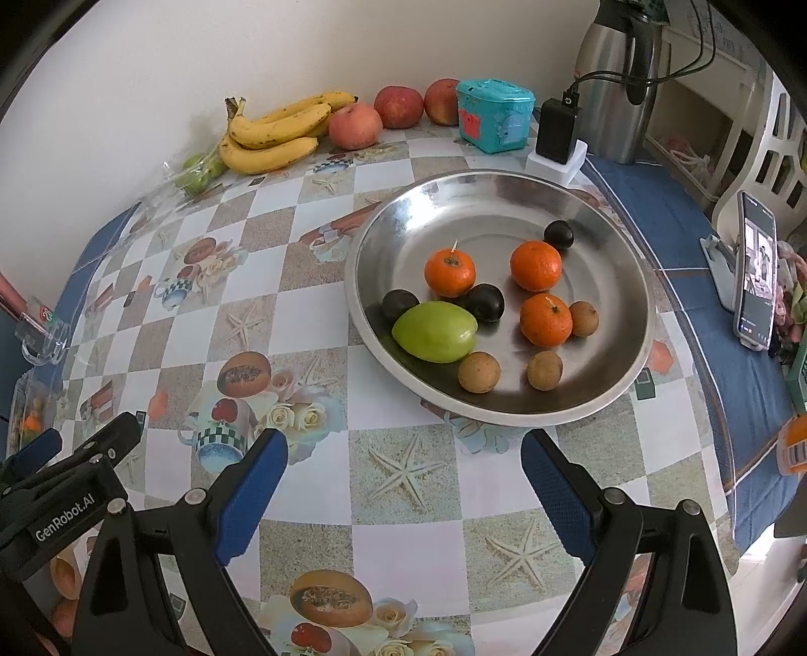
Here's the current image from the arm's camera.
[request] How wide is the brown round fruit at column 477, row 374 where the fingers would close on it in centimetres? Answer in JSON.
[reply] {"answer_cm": 2.6}
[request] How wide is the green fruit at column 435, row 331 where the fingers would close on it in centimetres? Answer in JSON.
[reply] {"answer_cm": 5.1}
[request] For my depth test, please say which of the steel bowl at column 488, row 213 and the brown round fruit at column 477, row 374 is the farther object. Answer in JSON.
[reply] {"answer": "steel bowl"}
